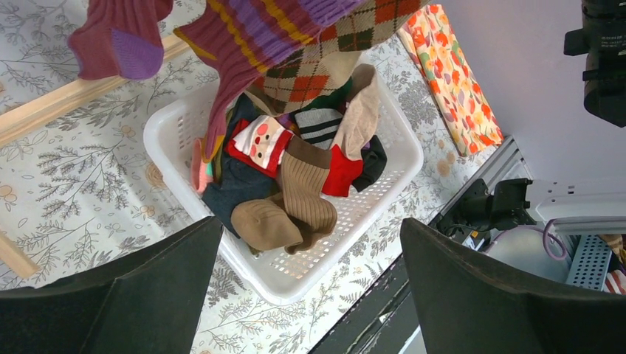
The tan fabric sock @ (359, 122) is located 382 mm from the end effector's fingertips.
